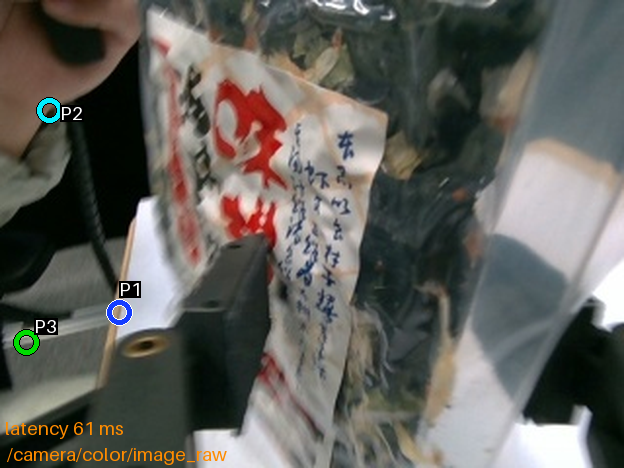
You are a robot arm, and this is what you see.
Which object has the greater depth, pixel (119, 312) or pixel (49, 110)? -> Pixel (119, 312)
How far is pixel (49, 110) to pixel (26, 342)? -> 51.0 in
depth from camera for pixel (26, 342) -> 50.9 in
